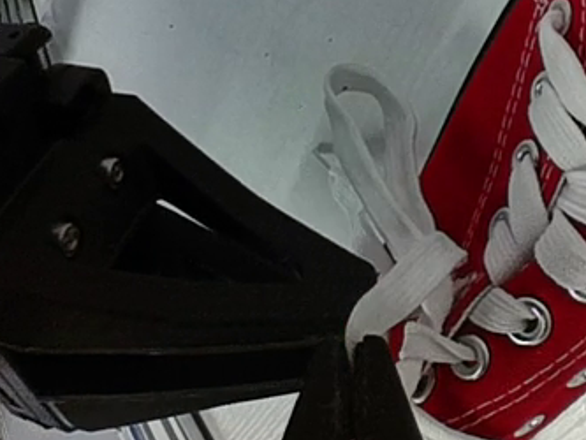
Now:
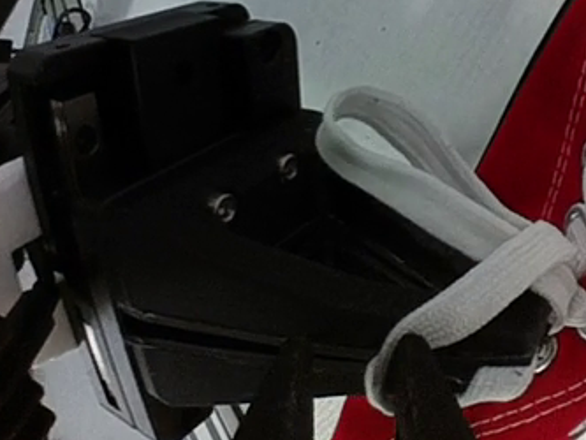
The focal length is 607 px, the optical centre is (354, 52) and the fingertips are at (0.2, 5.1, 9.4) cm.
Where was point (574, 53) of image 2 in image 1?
[510, 59]
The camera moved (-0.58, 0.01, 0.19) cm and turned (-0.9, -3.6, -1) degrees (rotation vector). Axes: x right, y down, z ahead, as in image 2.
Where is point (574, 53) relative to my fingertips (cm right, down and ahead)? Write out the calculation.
Match in image 1: (510, 59)
Lens distortion: too large to triangulate
Depth by eye ≈ 14.2 cm
Right of the camera ≈ 5.4 cm
Down from the camera ≈ 0.0 cm
From the fingertips = (right, down, depth) - fingertips = (5.4, 0.0, 14.2) - (0.2, 5.1, 9.4) = (5.2, -5.1, 4.8) cm
Would the fingertips close on that exact spot? no
